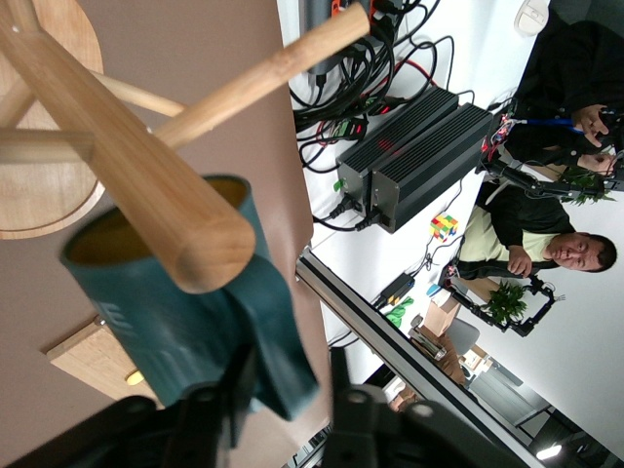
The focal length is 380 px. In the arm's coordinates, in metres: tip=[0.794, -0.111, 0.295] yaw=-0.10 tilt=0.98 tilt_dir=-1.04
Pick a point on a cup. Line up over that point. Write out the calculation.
Cup: at (180, 336)
Going straight down, the gripper lands at: (67, 121)
Gap right in the picture ≈ -0.028 m, after correcting for the viewing angle (in raw pixels, the point is right of the landing spot)
Gap up in the picture ≈ 0.041 m, after correcting for the viewing angle (in raw pixels, the point is below the landing spot)
Picture right, in the arm's axes = (cos(yaw), sin(yaw)) = (cos(-0.10), sin(-0.10)) = (0.995, -0.100)
Picture up, in the arm's axes = (-sin(yaw), cos(yaw)) = (0.100, 0.995)
Move = gap right · picture right + gap up · picture up = -0.028 · (0.995, -0.100) + 0.041 · (0.100, 0.995) = (-0.024, 0.044) m
Goal = tip + move = (0.794, -0.111) + (-0.024, 0.044) = (0.770, -0.067) m
Distance to move = √((-0.024)² + 0.044²) = 0.050 m
Lined up already (within 0.02 m)? 0.050 ≥ 0.02, so no
